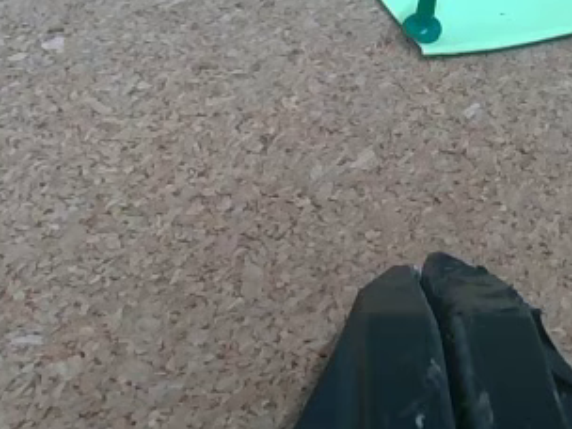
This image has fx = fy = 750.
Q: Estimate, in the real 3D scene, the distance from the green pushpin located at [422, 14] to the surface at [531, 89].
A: ~2.6cm.
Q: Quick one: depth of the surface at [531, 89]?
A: ~14.0cm.
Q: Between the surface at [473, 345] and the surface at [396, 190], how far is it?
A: ~5.2cm.
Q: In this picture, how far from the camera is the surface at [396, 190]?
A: ~12.1cm.
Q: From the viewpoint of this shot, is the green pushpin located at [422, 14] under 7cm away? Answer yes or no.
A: No.
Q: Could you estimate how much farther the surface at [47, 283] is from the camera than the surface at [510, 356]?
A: ~3.4cm.
